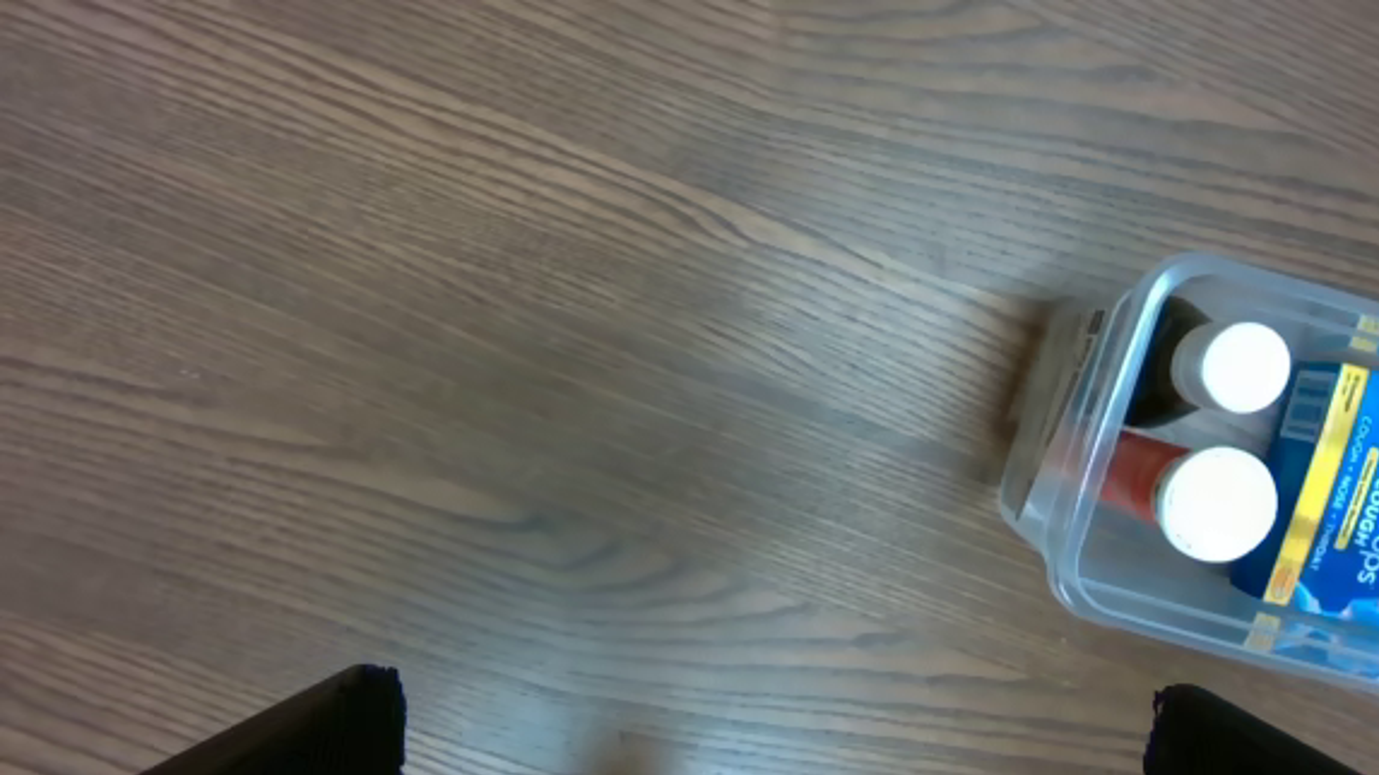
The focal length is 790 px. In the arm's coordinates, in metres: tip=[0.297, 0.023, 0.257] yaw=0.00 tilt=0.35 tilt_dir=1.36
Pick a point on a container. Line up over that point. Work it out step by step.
Container: at (1055, 460)
Spot straight below the gripper: (728, 440)
Offset right in the image ≈ 0.117 m
Offset up in the image ≈ 0.003 m
Image right, in the arm's axes = (cos(yaw), sin(yaw)) = (cos(0.00), sin(0.00)) = (1.000, 0.000)
Image up, in the arm's axes = (-sin(yaw), cos(yaw)) = (0.000, 1.000)
Move = offset right · image right + offset up · image up = 0.117 · (1.000, 0.000) + 0.003 · (0.000, 1.000) = (0.117, 0.003) m
Target = tip + move = (0.297, 0.023) + (0.117, 0.003) = (0.414, 0.026) m
Length of the move = √(0.117² + 0.003²) = 0.117 m
Lined up already (within 0.02 m)? 0.117 ≥ 0.02, so no
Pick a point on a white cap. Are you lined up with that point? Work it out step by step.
White cap: at (1216, 494)
Spot straight below the gripper: (728, 440)
Offset right in the image ≈ 0.140 m
Offset up in the image ≈ 0.002 m
Image right, in the arm's axes = (cos(yaw), sin(yaw)) = (cos(0.00), sin(0.00)) = (1.000, 0.000)
Image up, in the arm's axes = (-sin(yaw), cos(yaw)) = (0.000, 1.000)
Move = offset right · image right + offset up · image up = 0.140 · (1.000, 0.000) + 0.002 · (0.000, 1.000) = (0.140, 0.002) m
Target = tip + move = (0.297, 0.023) + (0.140, 0.002) = (0.437, 0.025) m
Length of the move = √(0.140² + 0.002²) = 0.140 m
Lined up (within 0.02 m)? 0.140 ≥ 0.02, so no
